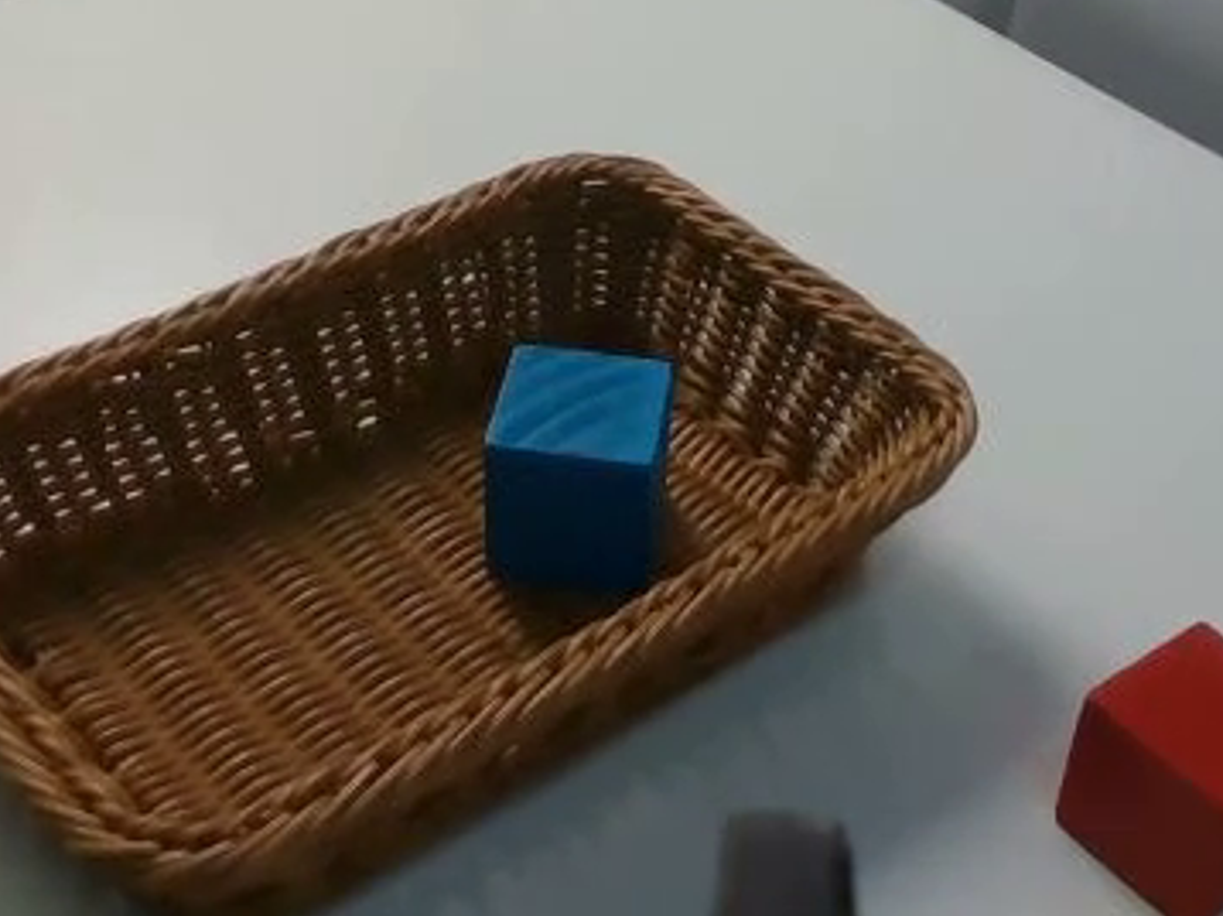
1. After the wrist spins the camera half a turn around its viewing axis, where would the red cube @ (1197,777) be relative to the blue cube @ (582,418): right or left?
left
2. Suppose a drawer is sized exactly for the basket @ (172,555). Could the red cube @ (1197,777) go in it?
yes
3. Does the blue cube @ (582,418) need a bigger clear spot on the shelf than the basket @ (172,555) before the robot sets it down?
no
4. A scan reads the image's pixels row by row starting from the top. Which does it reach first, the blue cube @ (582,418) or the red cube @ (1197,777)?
the blue cube
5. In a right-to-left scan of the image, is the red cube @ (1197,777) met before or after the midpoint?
before
